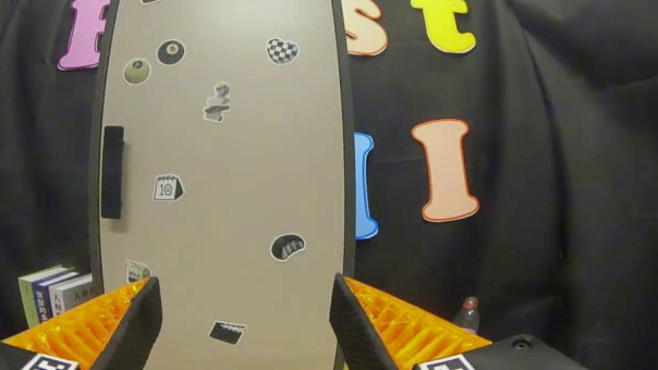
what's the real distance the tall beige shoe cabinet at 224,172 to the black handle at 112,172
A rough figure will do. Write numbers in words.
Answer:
one hundred sixty-three millimetres
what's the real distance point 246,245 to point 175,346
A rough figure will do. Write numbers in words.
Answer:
two hundred twenty-one millimetres
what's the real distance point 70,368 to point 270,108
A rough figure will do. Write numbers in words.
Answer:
four hundred fifty-two millimetres
